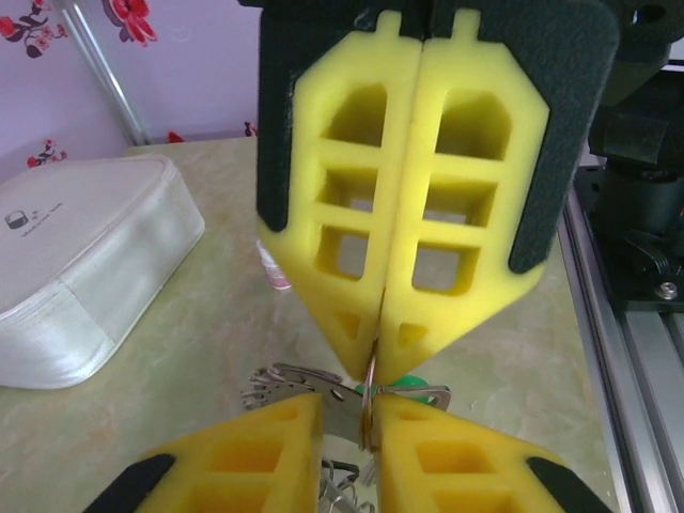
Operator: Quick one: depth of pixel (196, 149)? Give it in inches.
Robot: About 28.5in.
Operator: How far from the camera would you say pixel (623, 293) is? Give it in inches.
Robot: About 12.5in.
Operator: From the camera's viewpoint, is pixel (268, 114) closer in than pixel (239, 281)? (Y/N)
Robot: Y.
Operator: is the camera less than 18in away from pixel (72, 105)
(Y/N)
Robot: N.
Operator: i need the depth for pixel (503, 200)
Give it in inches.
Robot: About 2.6in.
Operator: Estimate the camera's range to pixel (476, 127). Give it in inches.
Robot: About 2.9in.
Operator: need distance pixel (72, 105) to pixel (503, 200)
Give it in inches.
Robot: About 32.9in.
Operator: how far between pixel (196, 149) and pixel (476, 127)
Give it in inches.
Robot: About 28.5in.
